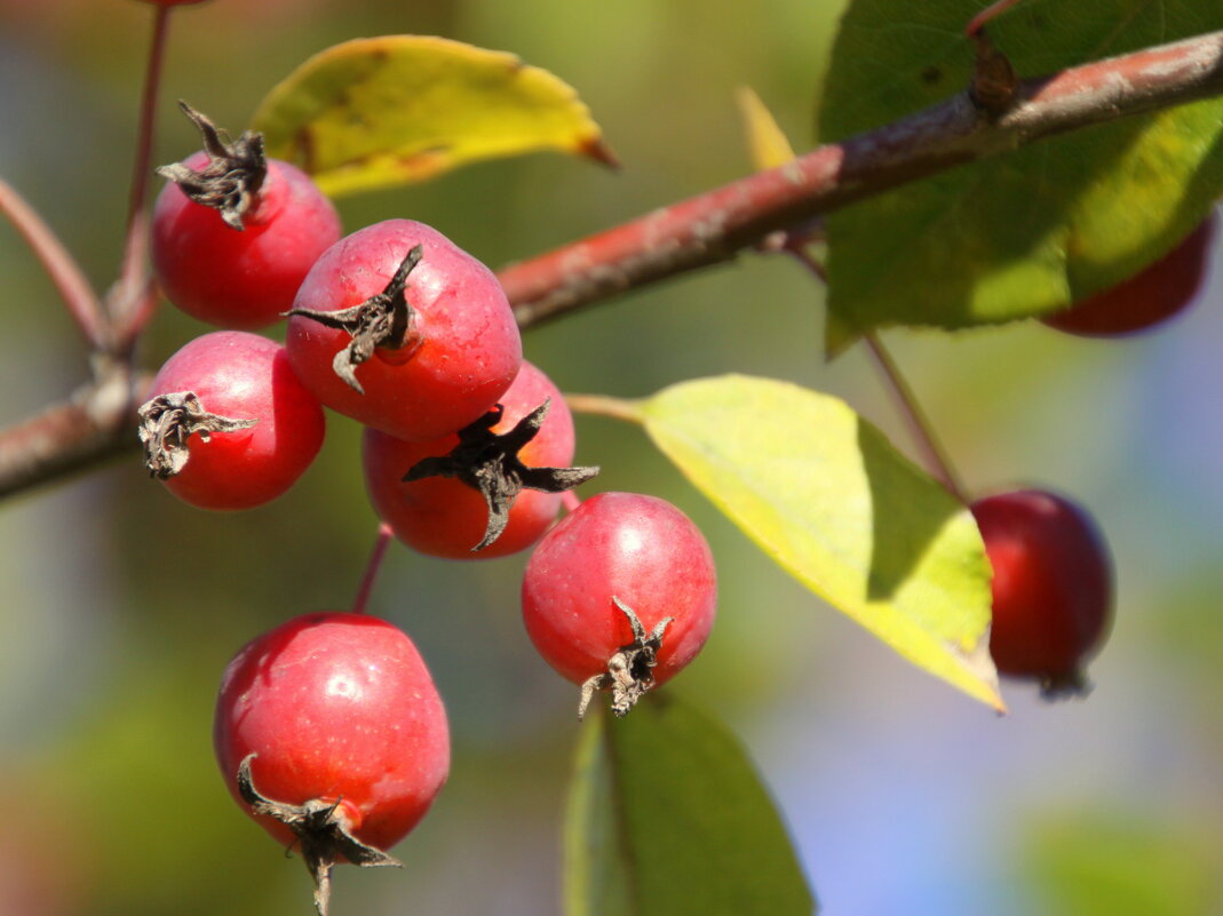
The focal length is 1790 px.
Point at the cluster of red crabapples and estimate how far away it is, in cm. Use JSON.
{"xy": [427, 485], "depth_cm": 11.1}
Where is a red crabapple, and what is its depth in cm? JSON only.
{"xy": [333, 738], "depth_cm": 11.1}
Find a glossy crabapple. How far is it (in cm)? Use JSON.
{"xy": [478, 475], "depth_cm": 10.7}
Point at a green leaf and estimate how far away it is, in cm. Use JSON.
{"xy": [839, 515], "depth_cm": 12.3}
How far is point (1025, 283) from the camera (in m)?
0.129
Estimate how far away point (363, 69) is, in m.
0.141
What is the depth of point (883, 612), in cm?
11.8
